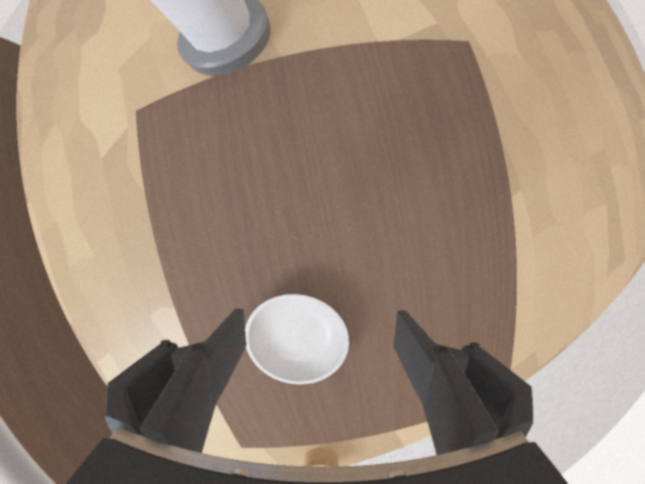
how far is it the bowl at <296, 339> to pixel <488, 237>
I need it in metres. Tell me briefly. Answer: Best guess: 0.204 meters.
Tell me how far into the scene pixel <275, 315> sits, measured from the camera. I need it in metres. Answer in a sentence. Answer: It's about 0.231 meters away.
At what distance from the camera does the bowl at <296, 339> appear (metres)? Tell me briefly. Answer: 0.235 meters, roughly.
